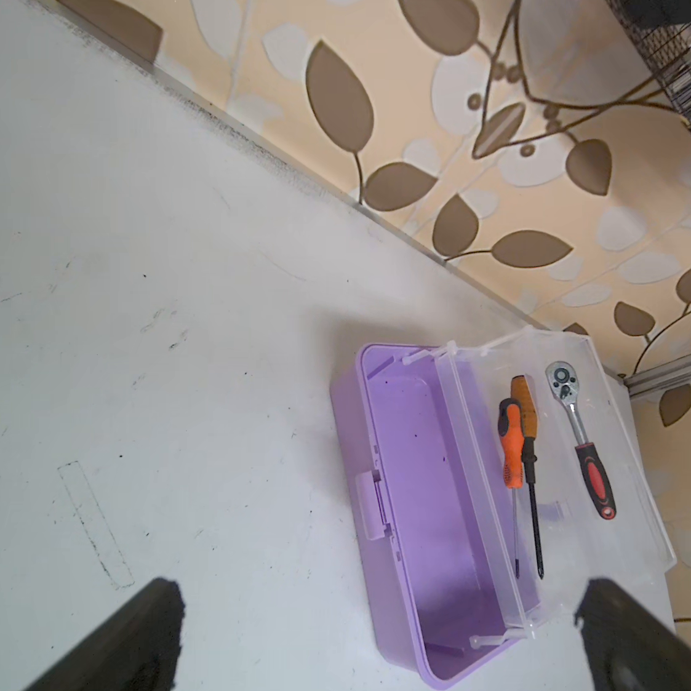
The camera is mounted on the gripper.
### Looking through the camera, which side of the purple handle at column 367, row 485 does the tool kit at column 493, row 521 not sit on, right or left?
A. left
B. right
A

### Would a coin placed midway between the tool kit at column 493, row 521 and the purple handle at column 367, row 485 be on the left of the purple handle at column 367, row 485 in the photo?
A. no
B. yes
A

